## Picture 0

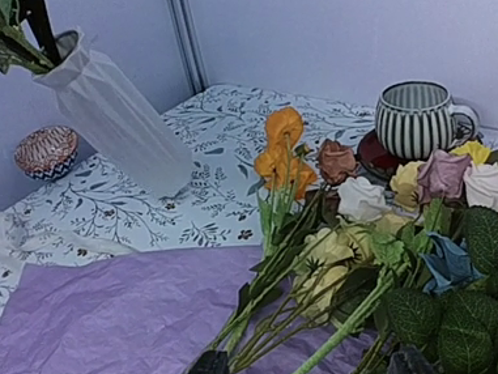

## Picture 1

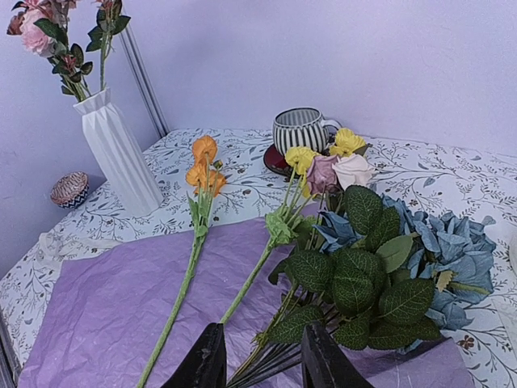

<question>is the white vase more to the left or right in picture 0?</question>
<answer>left</answer>
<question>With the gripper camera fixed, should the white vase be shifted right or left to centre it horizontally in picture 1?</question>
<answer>right</answer>
